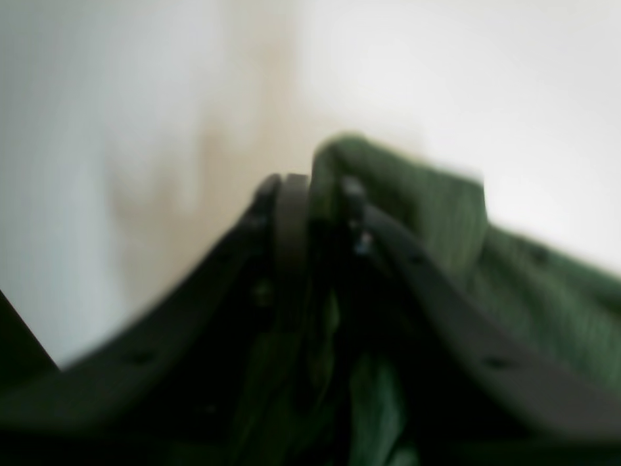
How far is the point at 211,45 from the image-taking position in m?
0.206

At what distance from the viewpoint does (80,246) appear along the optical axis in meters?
0.224

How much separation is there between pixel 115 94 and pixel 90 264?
10.5cm

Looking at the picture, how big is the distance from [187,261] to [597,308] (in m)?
0.195

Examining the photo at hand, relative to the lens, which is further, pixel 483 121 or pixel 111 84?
pixel 111 84

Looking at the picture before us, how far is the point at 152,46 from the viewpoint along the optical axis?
217 mm

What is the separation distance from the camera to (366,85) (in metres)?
0.182

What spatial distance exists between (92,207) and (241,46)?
0.432ft

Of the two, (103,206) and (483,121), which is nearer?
(483,121)

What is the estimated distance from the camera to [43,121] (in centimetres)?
23.7

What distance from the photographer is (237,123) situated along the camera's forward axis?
0.200 meters

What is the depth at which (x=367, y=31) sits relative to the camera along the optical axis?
183 millimetres

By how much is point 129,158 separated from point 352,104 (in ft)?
0.446

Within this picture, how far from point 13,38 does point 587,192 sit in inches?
14.04

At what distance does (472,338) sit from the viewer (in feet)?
0.198

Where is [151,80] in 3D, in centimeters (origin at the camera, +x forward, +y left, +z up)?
(21.6, 9.5, 9.1)

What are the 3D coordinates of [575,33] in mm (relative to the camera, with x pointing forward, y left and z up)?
(157, -119, 89)

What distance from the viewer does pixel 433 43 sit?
0.570ft

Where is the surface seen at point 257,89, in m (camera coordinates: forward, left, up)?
(0.197, 0.029, 0.079)

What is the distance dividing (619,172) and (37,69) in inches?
13.23

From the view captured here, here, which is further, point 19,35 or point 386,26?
point 19,35
